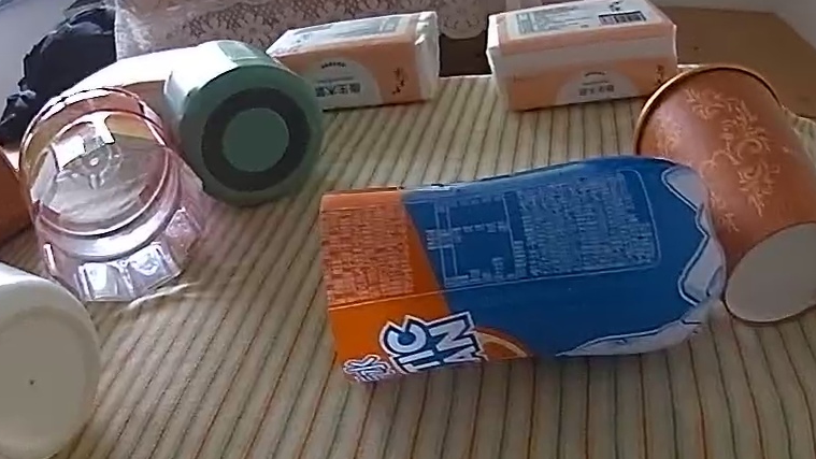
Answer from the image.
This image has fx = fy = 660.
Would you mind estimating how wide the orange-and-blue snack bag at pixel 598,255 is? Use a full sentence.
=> The real width of the orange-and-blue snack bag at pixel 598,255 is roughly 6 centimetres.
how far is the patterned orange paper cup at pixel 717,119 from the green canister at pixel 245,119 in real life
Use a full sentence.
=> Measured point to point, the green canister at pixel 245,119 and the patterned orange paper cup at pixel 717,119 are 22 centimetres apart.
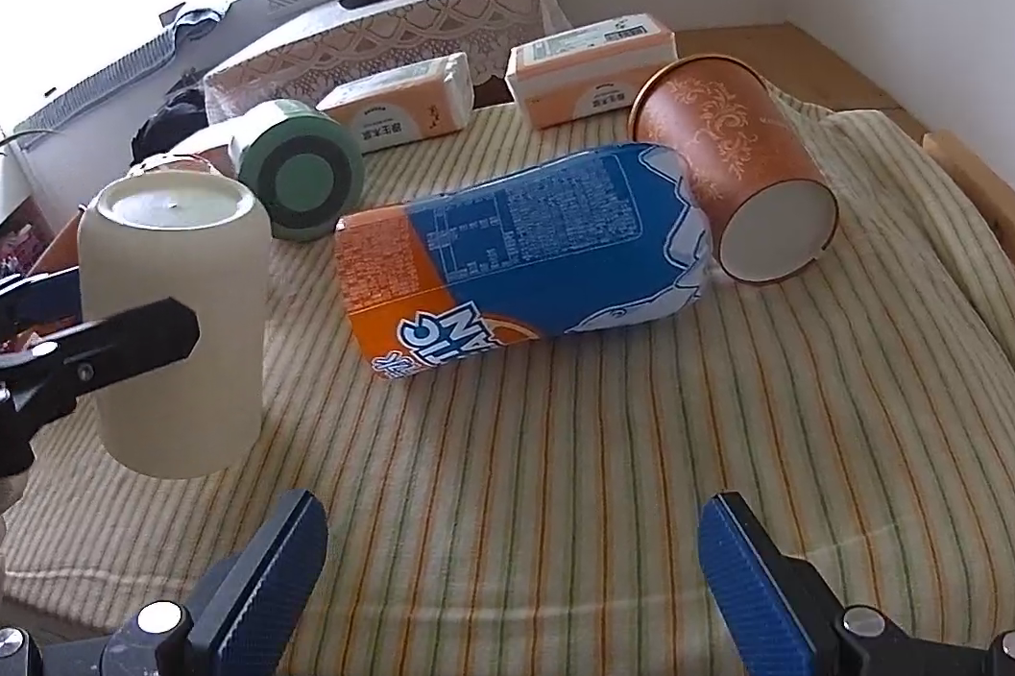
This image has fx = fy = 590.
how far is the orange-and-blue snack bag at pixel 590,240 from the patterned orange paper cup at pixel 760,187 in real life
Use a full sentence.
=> Measured point to point, the patterned orange paper cup at pixel 760,187 and the orange-and-blue snack bag at pixel 590,240 are 7 centimetres apart.
